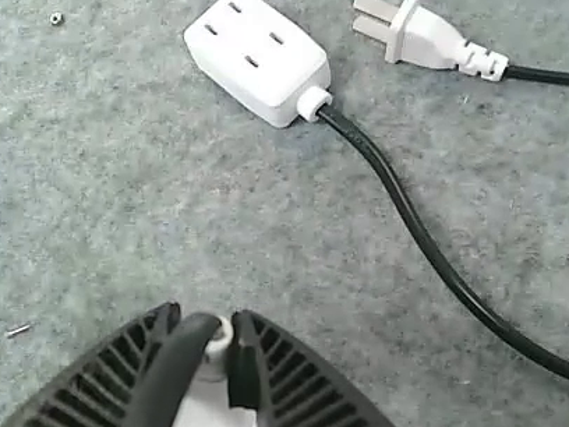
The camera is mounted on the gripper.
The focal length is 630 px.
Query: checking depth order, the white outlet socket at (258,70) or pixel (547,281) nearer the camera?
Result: pixel (547,281)
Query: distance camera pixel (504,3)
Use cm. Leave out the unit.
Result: 25.8
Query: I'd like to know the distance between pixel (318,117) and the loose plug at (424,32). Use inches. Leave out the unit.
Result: 2.0
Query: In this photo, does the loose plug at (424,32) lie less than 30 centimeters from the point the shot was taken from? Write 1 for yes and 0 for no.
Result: 1
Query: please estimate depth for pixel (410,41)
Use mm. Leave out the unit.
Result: 246
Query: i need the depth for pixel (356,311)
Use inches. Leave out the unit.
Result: 8.5
